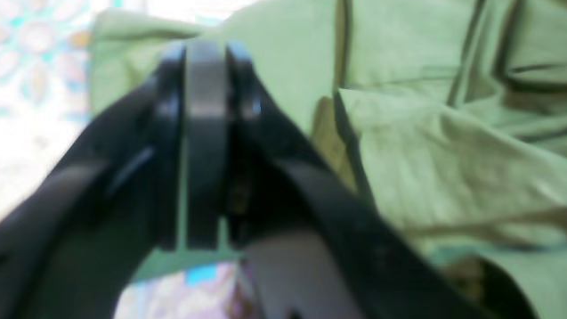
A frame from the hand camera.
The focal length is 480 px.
**Depth check: is the point at (357, 228) in front of the point at (496, 88) from the camera's point of view? (Y/N)**
Y

**Depth check: is the point at (214, 223) in front of the point at (252, 23) from the camera's point of view? (Y/N)**
Y

**If you stretched a string from the point at (260, 65) straight to the point at (400, 195), how long would it be? Roughly is fine. Use a full sentence.**
Going straight from the point at (260, 65) to the point at (400, 195) covers 95 millimeters.

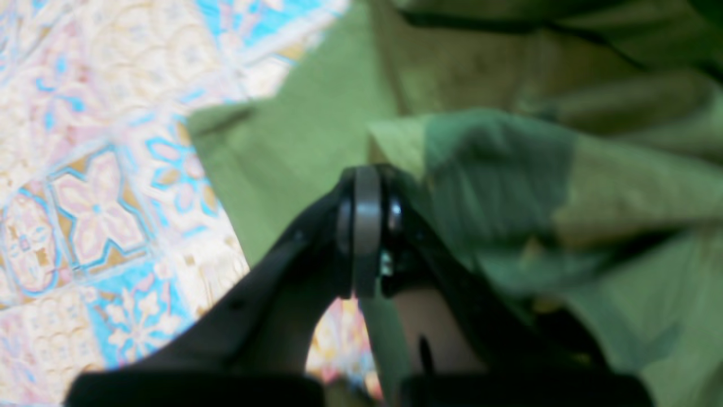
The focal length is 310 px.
**Depth check: is the point at (20, 361) in front of the point at (394, 18) from the camera's point of view? (Y/N)**
N

**Depth check: is the point at (403, 51) in front of the point at (85, 161) from the camera's point of view? (Y/N)**
Y

**If you stretched a string from the point at (151, 151) straight to the point at (403, 51), how long would it be? Roughly is fine. Use a full sentence.**
Going straight from the point at (151, 151) to the point at (403, 51) covers 171 millimeters.

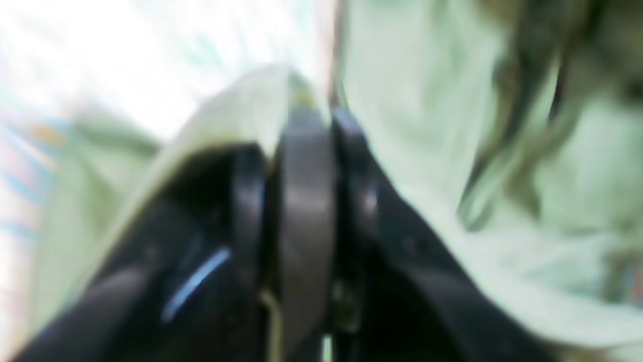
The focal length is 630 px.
**Depth check: is the point at (312, 243) in front of the point at (339, 35) from the camera's point of view? (Y/N)**
Y

**Depth check: is the point at (312, 205) in front of the point at (457, 201) from the camera's point of view? (Y/N)**
Y

**If you stretched a string from the point at (312, 243) straight to the point at (216, 4), how long would it be? Roughly is fine. Use a full sentence.**
Going straight from the point at (312, 243) to the point at (216, 4) covers 231 millimeters.

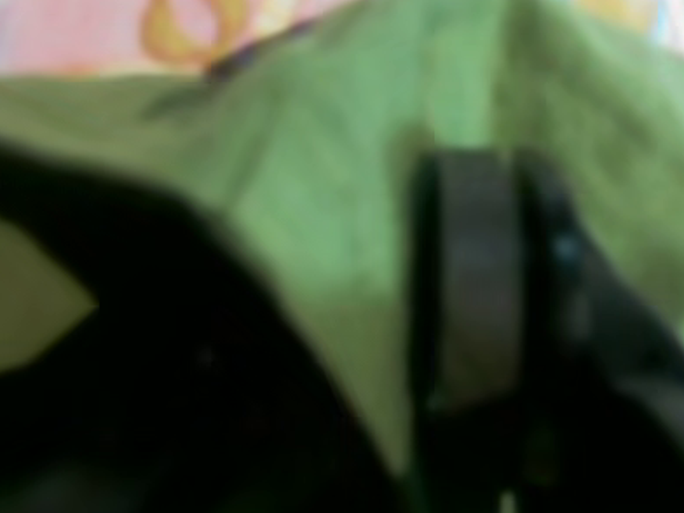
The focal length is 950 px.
**If you stretched a string from the point at (154, 58) straight to the point at (587, 126), how long would it be? Roughly is fine. Use a full sentence.**
Going straight from the point at (154, 58) to the point at (587, 126) covers 54 millimeters.

